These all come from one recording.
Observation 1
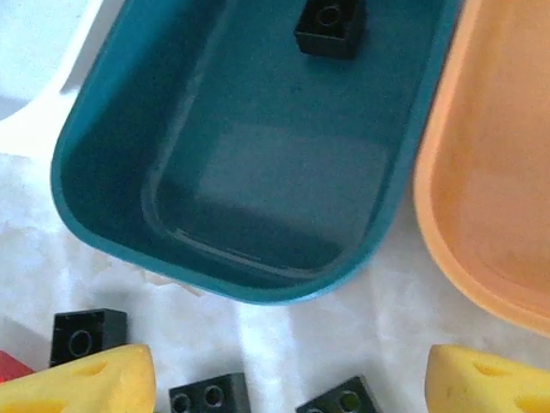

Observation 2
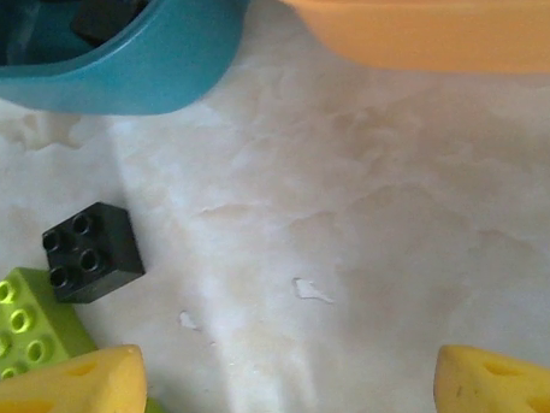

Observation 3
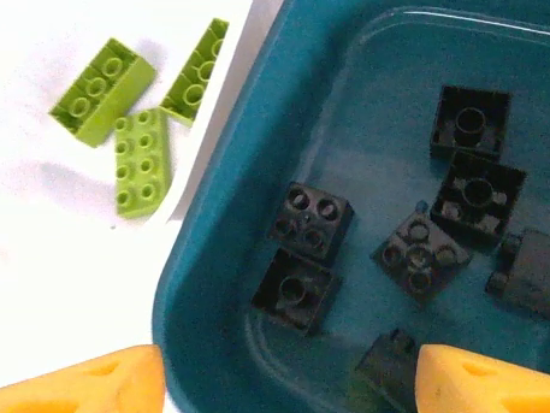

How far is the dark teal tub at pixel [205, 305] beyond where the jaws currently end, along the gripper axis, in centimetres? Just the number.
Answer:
10.1
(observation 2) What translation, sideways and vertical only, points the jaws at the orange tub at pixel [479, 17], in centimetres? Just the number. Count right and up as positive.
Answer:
+4.9, +6.0
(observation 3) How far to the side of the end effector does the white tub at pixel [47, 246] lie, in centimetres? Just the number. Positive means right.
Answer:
-11.7
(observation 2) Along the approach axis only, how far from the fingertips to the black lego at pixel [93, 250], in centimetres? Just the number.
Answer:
9.0
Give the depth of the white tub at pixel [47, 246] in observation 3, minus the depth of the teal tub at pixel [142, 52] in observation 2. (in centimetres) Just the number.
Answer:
7.2
